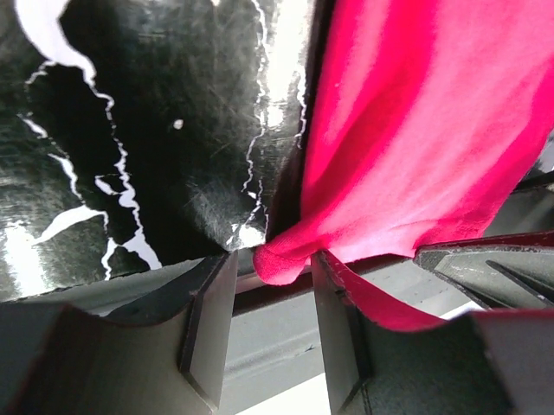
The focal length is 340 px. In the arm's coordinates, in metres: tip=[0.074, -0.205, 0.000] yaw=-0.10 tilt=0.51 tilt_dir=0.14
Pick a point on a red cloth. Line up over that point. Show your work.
Red cloth: at (434, 117)
Going straight down, the gripper lands at: (274, 254)
Gap right in the image ≈ 0.056 m
Gap up in the image ≈ 0.059 m
Image right, in the arm's axes = (cos(yaw), sin(yaw)) = (cos(-0.10), sin(-0.10)) = (0.995, -0.100)
Image up, in the arm's axes = (-sin(yaw), cos(yaw)) = (0.100, 0.995)
Move = gap right × image right + gap up × image up = 0.056 × (0.995, -0.100) + 0.059 × (0.100, 0.995) = (0.062, 0.053) m
New position = tip + move = (0.074, -0.205) + (0.062, 0.053) = (0.136, -0.152) m
Distance to move = √(0.062² + 0.053²) = 0.082 m
Lined up already (within 0.02 m)? 0.082 ≥ 0.02, so no
